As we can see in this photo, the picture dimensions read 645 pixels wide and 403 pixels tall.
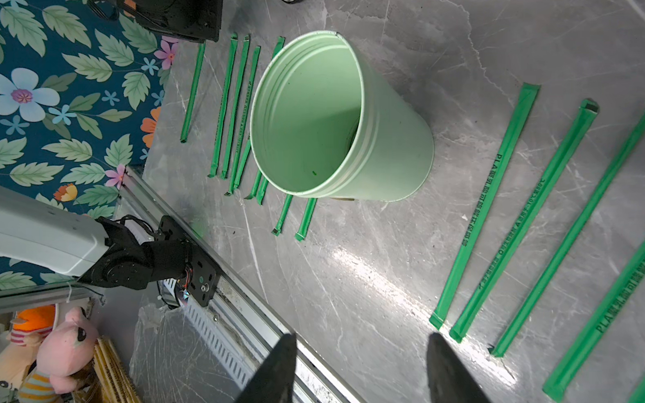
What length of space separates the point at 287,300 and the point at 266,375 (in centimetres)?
33.7

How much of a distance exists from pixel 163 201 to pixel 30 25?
342 millimetres

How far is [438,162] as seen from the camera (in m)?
0.280

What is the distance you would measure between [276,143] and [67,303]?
0.813 m

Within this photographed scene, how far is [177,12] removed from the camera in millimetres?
356

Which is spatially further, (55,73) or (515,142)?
(55,73)

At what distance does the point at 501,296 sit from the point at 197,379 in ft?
1.662

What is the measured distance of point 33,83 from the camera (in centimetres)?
56.2

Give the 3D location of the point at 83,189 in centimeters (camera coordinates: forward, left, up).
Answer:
(69.0, 53.7, 2.8)

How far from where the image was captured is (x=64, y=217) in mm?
380

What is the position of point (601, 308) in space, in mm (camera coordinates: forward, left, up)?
(199, -223, -80)

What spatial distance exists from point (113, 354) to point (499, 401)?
2.571 ft

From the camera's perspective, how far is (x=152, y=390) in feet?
1.960

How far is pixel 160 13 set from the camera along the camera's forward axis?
0.341 m

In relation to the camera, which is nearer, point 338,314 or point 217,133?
point 338,314

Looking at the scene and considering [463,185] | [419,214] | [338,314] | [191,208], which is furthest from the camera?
[191,208]

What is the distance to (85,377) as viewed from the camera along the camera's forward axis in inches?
28.56

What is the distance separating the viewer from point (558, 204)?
0.218 meters

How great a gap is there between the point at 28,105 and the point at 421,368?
0.779m

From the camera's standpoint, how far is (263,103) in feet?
0.735

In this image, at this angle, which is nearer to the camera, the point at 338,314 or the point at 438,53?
the point at 438,53

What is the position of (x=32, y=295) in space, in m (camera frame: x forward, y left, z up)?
(0.695, 0.635, -0.192)

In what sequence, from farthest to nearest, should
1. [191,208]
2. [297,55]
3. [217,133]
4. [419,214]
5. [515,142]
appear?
[191,208], [217,133], [419,214], [515,142], [297,55]
